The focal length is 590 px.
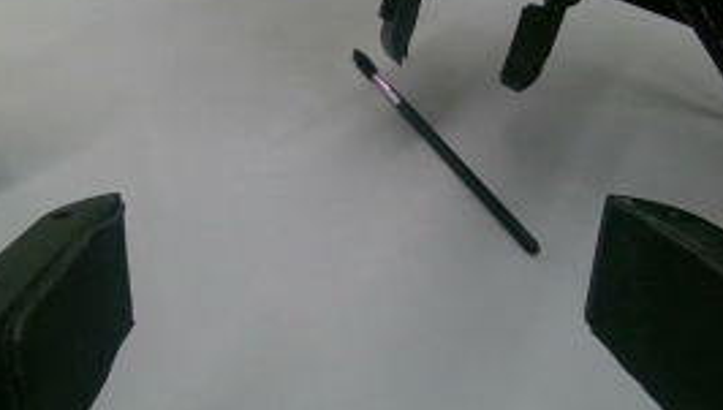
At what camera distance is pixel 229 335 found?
0.645 feet

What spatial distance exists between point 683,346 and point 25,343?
0.085 m

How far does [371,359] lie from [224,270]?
0.063 m

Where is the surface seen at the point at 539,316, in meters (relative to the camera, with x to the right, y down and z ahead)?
(0.071, 0.045, 0.244)

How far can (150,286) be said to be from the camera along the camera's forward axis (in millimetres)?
202

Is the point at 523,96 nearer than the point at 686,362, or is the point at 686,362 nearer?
the point at 686,362

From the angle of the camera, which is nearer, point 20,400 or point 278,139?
point 20,400

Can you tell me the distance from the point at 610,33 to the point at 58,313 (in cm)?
52.0

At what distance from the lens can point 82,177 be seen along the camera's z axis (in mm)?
232

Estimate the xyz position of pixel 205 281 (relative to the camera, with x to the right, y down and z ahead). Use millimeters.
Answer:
(-57, 28, 211)

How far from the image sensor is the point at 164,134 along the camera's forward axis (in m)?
0.267

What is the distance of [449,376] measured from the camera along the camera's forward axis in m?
0.210

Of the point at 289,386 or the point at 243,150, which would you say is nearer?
the point at 289,386

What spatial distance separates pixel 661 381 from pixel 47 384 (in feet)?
0.277

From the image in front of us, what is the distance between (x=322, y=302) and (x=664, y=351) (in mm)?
143

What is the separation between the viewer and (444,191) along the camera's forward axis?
11.47 inches

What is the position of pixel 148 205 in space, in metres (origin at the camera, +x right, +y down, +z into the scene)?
(-0.086, 0.000, 0.231)

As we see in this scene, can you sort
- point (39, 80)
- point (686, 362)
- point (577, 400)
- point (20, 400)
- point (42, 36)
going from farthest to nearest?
point (42, 36), point (39, 80), point (577, 400), point (686, 362), point (20, 400)

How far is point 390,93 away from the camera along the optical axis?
34.4cm

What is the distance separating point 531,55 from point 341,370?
7.32 inches

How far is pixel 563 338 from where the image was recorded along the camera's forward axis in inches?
9.39

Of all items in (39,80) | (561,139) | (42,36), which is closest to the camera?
(39,80)

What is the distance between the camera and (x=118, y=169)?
9.50 inches
